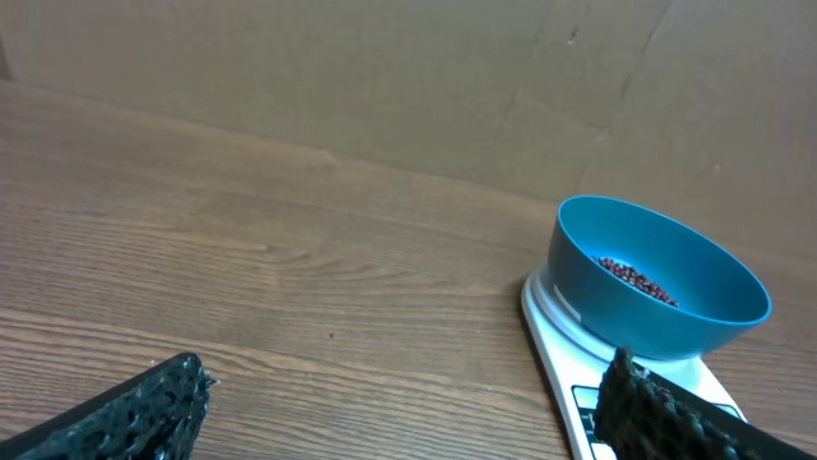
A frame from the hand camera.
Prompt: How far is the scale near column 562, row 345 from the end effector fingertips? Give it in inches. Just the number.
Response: 10.7

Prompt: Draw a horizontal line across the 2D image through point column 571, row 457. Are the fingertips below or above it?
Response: above

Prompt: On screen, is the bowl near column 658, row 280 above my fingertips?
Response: yes

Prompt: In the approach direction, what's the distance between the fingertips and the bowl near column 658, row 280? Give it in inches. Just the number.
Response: 10.7

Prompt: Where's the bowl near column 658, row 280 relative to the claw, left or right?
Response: right

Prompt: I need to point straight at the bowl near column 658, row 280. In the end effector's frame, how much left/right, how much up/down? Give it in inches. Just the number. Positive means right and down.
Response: (9.6, 5.9)

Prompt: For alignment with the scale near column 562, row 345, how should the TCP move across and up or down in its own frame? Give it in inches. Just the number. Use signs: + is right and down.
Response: (4.8, 6.1)

